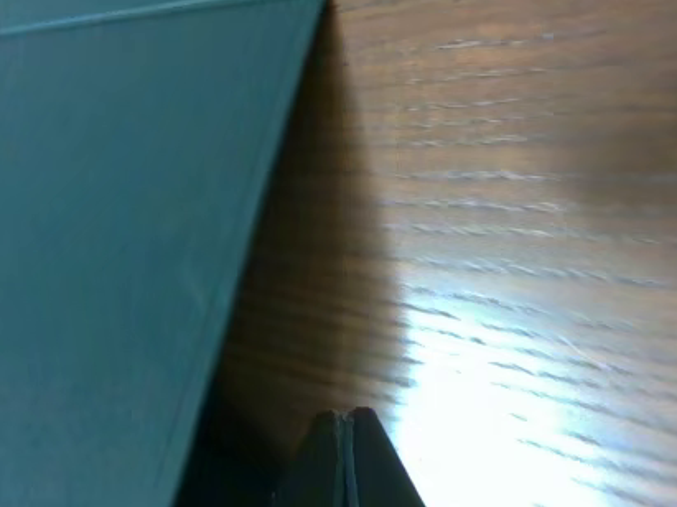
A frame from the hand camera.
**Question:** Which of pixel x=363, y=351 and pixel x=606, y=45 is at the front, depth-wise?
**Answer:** Pixel x=606, y=45.

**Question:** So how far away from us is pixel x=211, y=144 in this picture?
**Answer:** 15.1 cm.

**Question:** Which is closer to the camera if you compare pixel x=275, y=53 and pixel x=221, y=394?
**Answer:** Pixel x=275, y=53.

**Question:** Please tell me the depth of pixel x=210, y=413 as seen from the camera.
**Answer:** 21.1 cm.

